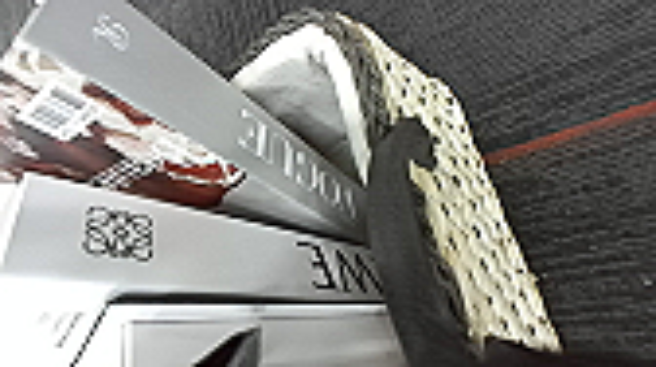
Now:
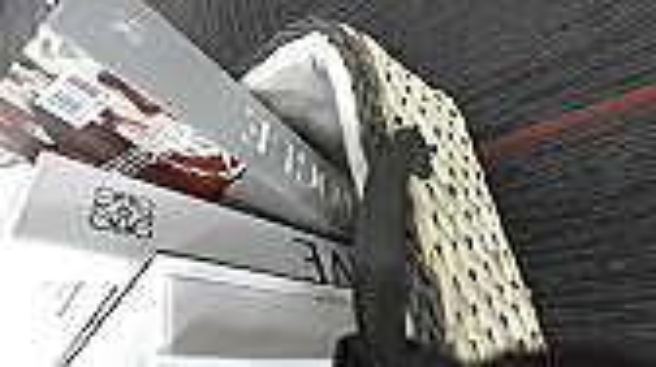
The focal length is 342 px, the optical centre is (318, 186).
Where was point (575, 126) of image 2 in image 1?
[599, 134]
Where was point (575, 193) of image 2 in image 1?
[599, 204]
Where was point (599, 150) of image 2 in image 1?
[625, 159]
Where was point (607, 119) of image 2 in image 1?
[633, 126]
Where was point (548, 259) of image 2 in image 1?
[571, 274]
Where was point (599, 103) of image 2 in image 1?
[622, 110]
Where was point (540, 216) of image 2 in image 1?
[562, 228]
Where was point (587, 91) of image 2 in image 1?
[610, 98]
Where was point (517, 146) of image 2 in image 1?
[536, 154]
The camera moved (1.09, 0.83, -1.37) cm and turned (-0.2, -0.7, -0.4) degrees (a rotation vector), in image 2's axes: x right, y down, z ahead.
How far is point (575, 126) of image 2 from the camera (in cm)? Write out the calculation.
Match in image 1: (599, 134)
Lens distortion: small
Corrected for the turn = (599, 134) rotated by (0.2, 0.7, 0.4) degrees = (607, 134)
Parallax in x = 607 - 575 = 32 px
Pixels from centre = 607 - 318 = 289 px
Depth = (focal length * move right - pixels from centre * move ahead) / parallax = (342 * 1.09 - 289 * (-1.37)) / 32 = (372.78 - (-395.93)) / 32 = 768.71 / 32 = 24.0 cm
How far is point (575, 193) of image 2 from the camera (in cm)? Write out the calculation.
Match in image 1: (599, 204)
Lens distortion: small
Corrected for the turn = (599, 204) rotated by (0.2, 0.7, 0.4) degrees = (606, 205)
Parallax in x = 606 - 575 = 31 px
Pixels from centre = 606 - 318 = 288 px
Depth = (focal length * move right - pixels from centre * move ahead) / parallax = (342 * 1.09 - 288 * (-1.37)) / 31 = (372.78 - (-394.56)) / 31 = 767.34 / 31 = 24.8 cm
